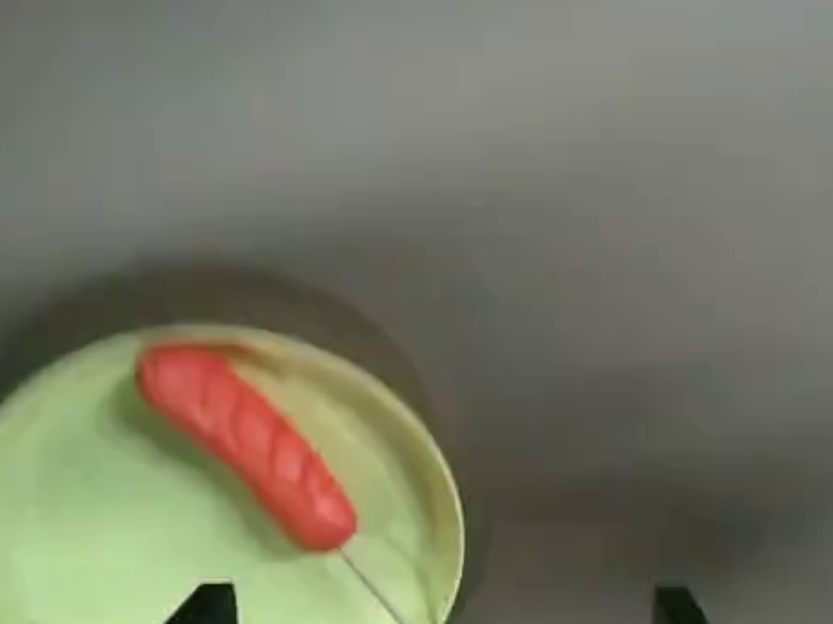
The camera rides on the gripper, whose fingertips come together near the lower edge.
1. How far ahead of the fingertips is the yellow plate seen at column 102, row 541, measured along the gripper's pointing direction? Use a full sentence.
Along the tool axis, the yellow plate seen at column 102, row 541 sits beyond the tool tip by 4.4 inches.
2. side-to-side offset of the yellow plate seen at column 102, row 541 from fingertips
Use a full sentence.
The off-center distance of the yellow plate seen at column 102, row 541 from the gripper centerline is 5.7 inches left.
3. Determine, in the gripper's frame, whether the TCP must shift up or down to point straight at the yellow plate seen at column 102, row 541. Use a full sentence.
In the gripper's frame, pointing straight at the yellow plate seen at column 102, row 541 requires the gripper to move down.
